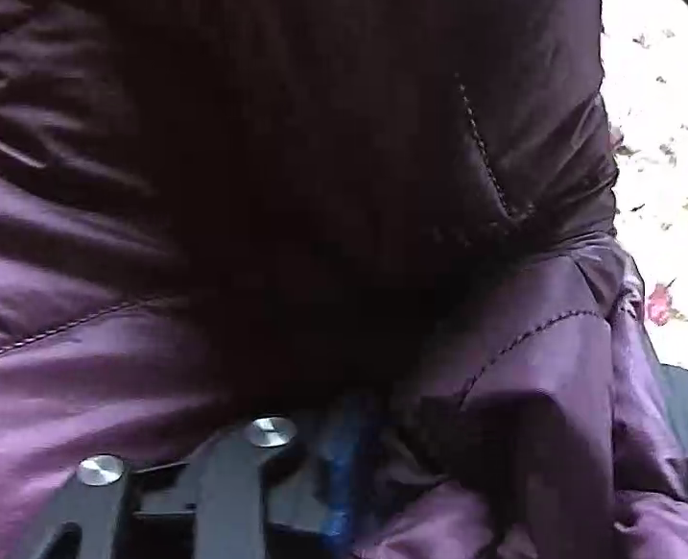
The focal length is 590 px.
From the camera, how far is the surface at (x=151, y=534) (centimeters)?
7.6

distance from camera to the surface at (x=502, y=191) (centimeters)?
10.0

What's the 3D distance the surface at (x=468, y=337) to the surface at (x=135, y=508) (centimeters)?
5.8

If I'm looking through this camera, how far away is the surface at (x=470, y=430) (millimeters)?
84

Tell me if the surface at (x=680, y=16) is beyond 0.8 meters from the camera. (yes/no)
No

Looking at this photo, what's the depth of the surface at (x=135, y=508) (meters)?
0.077

